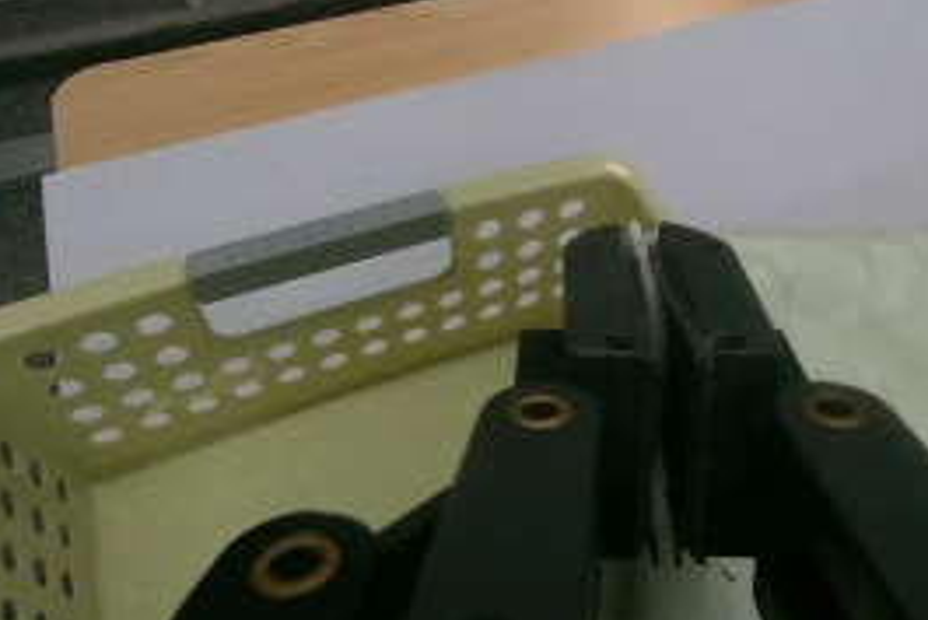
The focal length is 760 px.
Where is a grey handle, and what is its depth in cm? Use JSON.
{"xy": [271, 257], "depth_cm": 22.5}
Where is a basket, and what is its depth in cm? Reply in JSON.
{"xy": [127, 429], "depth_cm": 24.9}
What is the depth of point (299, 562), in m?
0.059
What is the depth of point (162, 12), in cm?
129.0
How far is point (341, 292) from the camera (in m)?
0.317
